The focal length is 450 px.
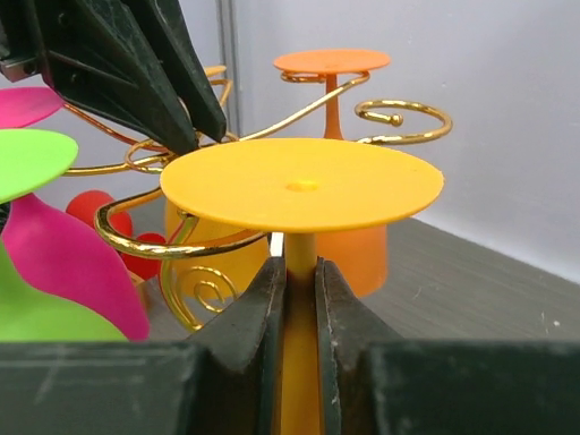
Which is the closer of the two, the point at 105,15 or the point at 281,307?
the point at 281,307

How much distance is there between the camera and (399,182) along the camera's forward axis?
0.118 m

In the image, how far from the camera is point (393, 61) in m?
0.722

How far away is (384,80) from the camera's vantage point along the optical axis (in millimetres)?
747

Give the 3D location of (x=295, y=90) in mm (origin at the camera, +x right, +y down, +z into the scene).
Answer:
(11, -255, 891)

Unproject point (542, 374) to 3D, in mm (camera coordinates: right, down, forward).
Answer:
(19, 12, 32)

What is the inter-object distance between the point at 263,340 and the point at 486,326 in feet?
1.804

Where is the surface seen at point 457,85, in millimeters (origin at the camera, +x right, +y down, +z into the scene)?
(255, -201, 665)

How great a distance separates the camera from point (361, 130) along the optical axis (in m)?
0.818

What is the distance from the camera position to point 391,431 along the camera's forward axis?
3.2 cm

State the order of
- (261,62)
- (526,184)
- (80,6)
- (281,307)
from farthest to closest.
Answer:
(261,62), (526,184), (80,6), (281,307)

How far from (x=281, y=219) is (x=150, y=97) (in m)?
0.128

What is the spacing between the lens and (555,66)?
56.6 cm

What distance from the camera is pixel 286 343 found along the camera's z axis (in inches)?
4.82

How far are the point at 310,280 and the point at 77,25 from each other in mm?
162

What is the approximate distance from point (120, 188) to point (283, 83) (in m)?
0.385

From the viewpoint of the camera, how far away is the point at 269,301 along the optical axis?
0.103m

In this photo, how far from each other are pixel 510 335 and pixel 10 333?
53.0cm

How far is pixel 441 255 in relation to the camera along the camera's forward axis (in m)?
0.688

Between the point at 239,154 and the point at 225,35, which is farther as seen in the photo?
the point at 225,35

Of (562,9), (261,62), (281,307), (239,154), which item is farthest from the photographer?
(261,62)

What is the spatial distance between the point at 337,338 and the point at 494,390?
51mm

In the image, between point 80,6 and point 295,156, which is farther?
point 80,6
